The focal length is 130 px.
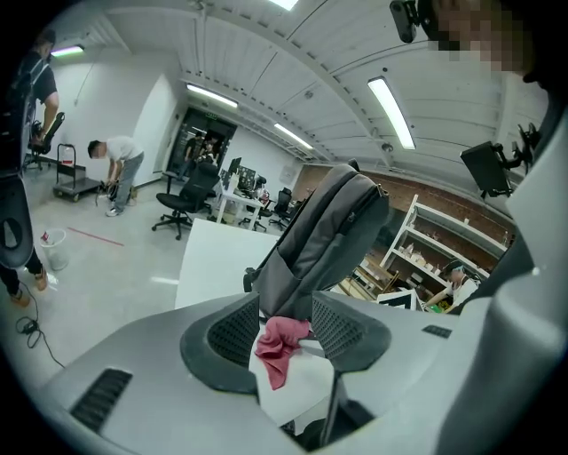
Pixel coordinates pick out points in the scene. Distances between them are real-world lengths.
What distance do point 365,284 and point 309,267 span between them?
2745 mm

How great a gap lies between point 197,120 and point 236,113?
1.537 m

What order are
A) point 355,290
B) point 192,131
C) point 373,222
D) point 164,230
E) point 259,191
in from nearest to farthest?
point 373,222 < point 164,230 < point 355,290 < point 259,191 < point 192,131

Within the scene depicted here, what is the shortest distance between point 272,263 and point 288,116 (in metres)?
3.959

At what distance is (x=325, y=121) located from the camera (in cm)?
253.4

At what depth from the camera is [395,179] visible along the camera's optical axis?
2579 millimetres

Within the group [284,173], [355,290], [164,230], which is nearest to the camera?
[164,230]

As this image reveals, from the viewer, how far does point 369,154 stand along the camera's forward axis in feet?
9.554

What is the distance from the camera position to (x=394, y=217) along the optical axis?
7.305ft

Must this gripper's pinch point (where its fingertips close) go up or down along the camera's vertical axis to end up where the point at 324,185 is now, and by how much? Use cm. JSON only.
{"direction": "up", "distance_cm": 13.5}

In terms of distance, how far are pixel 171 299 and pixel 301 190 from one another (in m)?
5.166

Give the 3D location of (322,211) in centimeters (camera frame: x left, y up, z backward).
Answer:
(-6.9, 2.9, -24.0)

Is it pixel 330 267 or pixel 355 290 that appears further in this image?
pixel 355 290

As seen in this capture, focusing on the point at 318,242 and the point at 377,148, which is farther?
the point at 377,148

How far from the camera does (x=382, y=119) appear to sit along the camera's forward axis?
5.247ft

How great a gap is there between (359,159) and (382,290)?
11.519 feet

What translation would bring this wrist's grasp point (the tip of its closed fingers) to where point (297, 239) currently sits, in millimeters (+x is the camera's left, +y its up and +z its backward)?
(-19, 28, -166)

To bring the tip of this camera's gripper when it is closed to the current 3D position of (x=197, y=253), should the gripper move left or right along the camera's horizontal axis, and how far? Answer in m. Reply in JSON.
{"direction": "left", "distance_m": 0.320}

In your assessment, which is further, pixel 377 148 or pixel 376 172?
pixel 376 172

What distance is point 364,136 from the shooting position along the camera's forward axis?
2.381m

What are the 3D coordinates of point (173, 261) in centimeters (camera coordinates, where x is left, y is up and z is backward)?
(122.5, -38.2, -120.7)

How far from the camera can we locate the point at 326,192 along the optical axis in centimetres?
23.8

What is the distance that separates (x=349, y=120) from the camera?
212.0 centimetres

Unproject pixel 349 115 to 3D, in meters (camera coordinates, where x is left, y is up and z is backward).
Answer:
(-1.214, 2.117, -1.958)

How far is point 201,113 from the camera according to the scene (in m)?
3.279

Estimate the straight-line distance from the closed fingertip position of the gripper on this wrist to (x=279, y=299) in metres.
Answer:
0.201

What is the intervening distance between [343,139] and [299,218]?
3.676 meters
